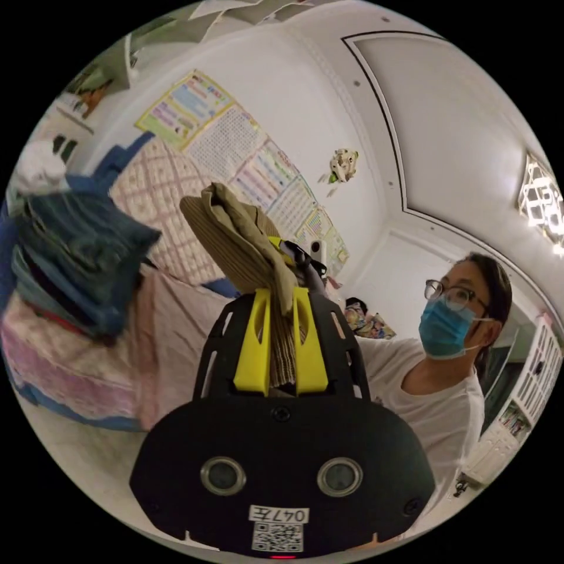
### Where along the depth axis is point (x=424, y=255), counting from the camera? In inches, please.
Approximately 209.3 inches.

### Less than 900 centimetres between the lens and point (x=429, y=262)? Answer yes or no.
yes

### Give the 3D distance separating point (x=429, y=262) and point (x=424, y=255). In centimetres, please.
About 40.4 centimetres, straight-line.

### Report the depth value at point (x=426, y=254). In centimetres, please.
Approximately 527.7 centimetres.

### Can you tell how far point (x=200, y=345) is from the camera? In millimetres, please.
I'd say 1068 millimetres.

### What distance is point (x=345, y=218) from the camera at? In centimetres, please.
Roughly 470.0 centimetres from the viewpoint.

